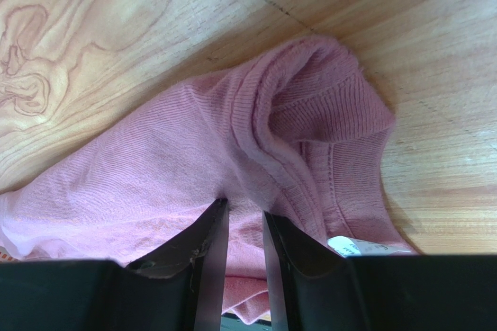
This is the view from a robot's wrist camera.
### Does the small white label at x=349, y=246 come before or after the image centre in a right-to-left scan?
before

### Does the small white label at x=349, y=246 come before or after the image centre in a right-to-left scan?
before

